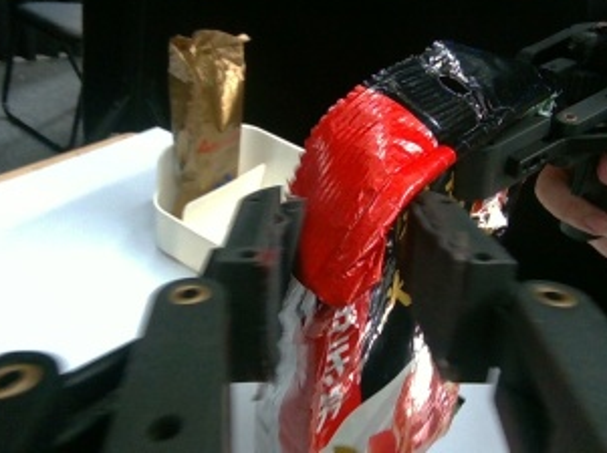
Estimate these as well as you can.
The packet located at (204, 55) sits 34.5 centimeters from the camera.
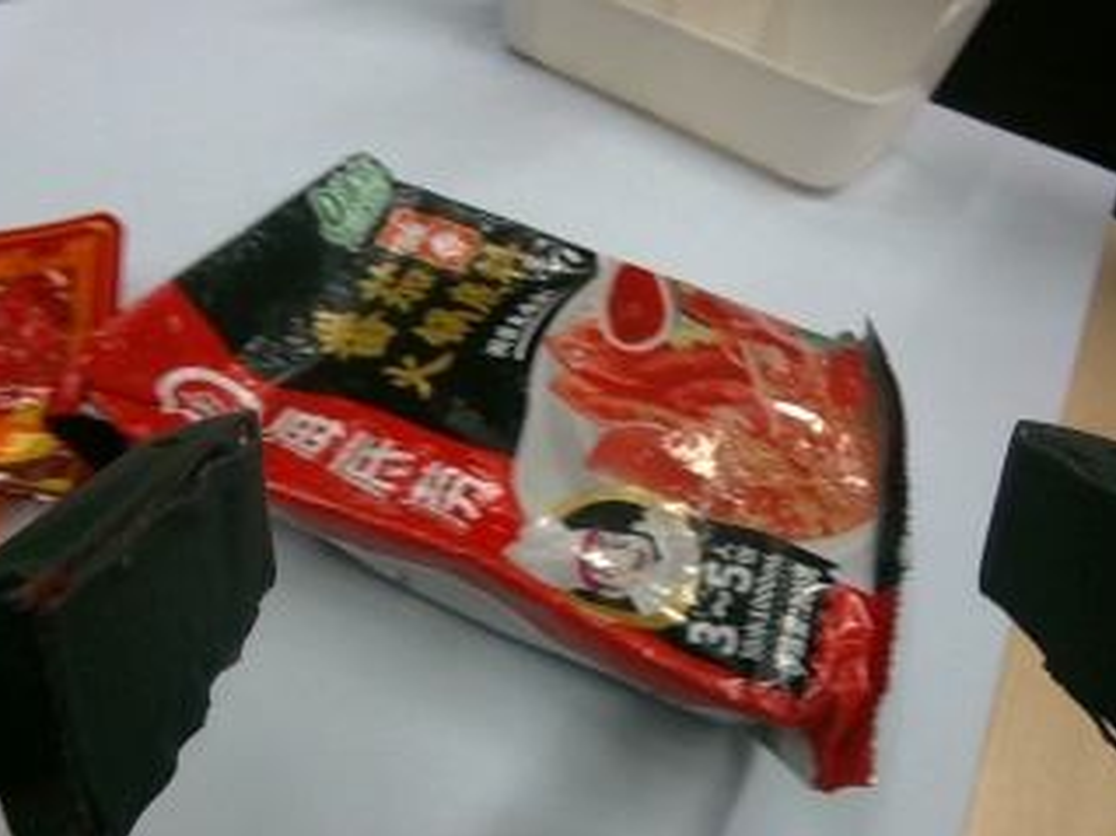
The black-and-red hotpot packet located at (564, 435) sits 19.0 centimeters from the camera.
